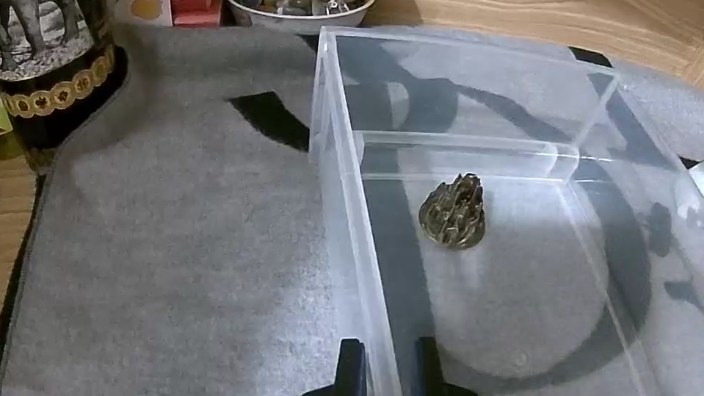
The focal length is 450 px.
1. gripper aperture needed for the small bronze ornament? A rough figure will do. Answer in a sentence.
Side to side, the width of the small bronze ornament is about 0.03 m.
2. Please identify which of the grey mat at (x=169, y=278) and the small bronze ornament is nearest the camera. Answer in a sentence.
Comparing how far the grey mat and the small bronze ornament are from the camera, the nearer is the grey mat.
